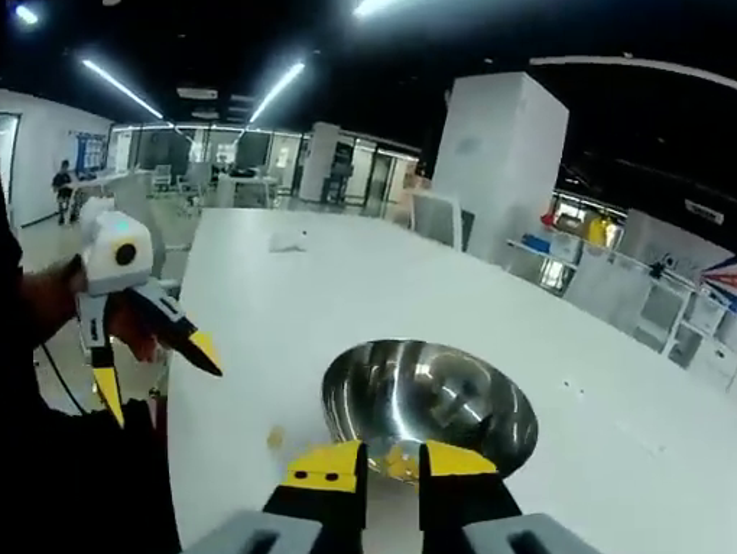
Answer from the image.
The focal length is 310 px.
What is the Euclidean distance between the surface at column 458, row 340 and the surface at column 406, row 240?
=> About 91 cm
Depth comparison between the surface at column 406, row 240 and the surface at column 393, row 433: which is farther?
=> The surface at column 406, row 240
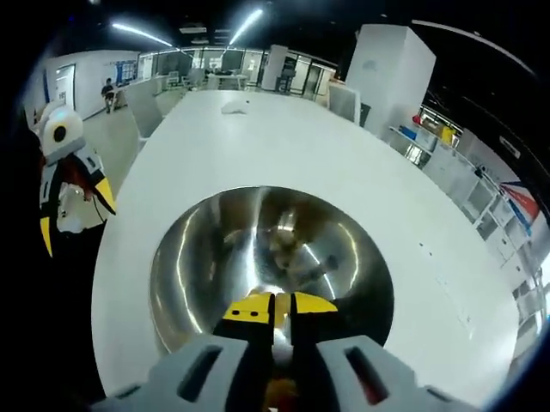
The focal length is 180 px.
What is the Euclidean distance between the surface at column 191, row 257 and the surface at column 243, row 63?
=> About 683 cm
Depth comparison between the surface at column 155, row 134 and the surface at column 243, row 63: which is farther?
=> The surface at column 243, row 63
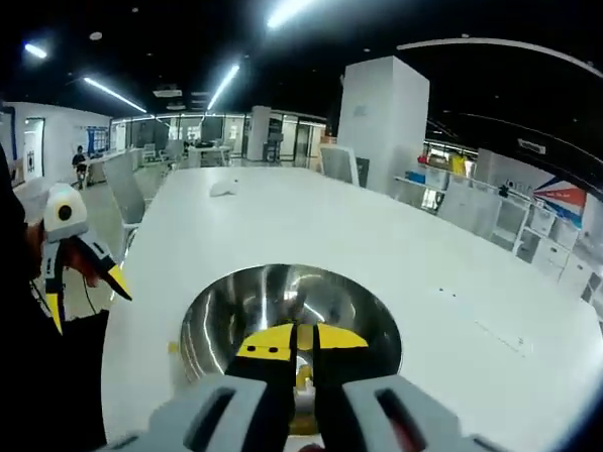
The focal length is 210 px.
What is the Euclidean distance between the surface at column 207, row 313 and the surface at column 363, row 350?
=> About 16 cm
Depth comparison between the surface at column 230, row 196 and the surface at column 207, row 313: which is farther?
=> The surface at column 230, row 196
